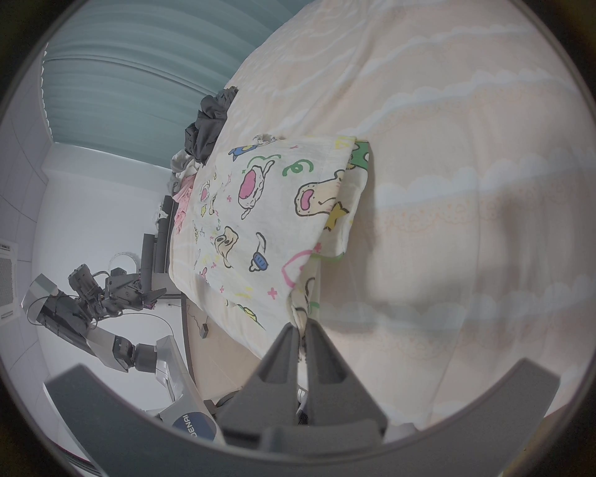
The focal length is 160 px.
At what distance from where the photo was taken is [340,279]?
0.115 m

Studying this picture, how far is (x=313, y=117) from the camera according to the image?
0.157 m

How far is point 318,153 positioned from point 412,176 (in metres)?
0.064

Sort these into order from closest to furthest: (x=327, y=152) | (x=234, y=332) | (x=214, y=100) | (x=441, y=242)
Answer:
(x=441, y=242)
(x=327, y=152)
(x=234, y=332)
(x=214, y=100)

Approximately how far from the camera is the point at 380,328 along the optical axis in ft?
0.295

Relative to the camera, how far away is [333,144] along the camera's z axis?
0.097 metres

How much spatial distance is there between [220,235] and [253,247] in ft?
0.212

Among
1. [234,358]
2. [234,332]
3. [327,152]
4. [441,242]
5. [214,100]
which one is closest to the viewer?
[441,242]

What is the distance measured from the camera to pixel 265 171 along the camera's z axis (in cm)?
11.6

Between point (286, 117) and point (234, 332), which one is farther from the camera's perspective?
point (234, 332)

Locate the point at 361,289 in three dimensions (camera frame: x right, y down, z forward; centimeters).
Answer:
(4.4, 3.4, 10.3)

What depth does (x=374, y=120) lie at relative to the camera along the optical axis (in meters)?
0.108

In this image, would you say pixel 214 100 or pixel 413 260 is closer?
pixel 413 260

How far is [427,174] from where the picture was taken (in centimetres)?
8.0

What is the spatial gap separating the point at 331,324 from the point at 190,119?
222.5cm

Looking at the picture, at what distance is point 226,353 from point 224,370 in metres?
0.223

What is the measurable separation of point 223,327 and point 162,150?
2.603 m

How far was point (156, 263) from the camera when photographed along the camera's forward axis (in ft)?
6.132

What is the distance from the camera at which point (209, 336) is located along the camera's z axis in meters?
1.480

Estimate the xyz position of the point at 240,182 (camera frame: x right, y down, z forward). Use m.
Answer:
(-0.052, -0.051, 0.136)

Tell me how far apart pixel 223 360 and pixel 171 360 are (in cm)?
130.8

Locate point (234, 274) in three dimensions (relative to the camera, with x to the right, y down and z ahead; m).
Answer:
(-0.055, 0.031, 0.132)

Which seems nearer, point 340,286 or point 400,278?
point 400,278
